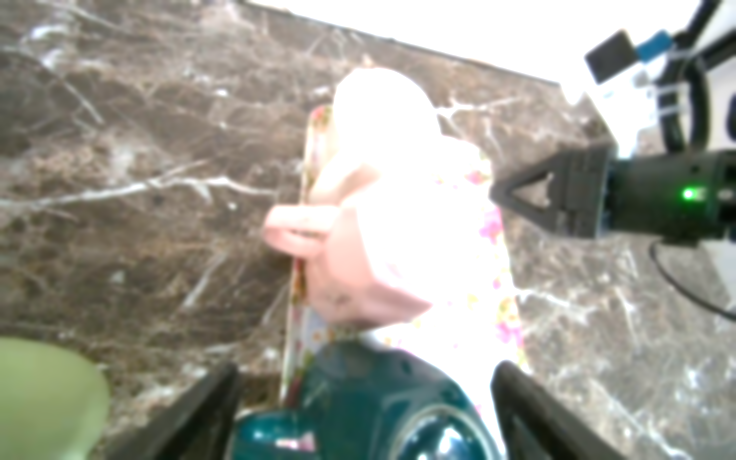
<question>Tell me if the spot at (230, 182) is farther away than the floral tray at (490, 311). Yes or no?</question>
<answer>no</answer>
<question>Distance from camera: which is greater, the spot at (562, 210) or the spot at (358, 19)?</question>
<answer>spot at (358, 19)</answer>
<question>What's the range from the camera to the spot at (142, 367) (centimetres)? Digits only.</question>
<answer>16.2</answer>
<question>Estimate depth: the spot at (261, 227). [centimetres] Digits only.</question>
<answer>21.2</answer>
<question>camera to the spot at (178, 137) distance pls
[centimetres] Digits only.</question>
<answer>21.2</answer>
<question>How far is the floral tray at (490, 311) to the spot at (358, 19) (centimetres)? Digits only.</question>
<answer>37.4</answer>
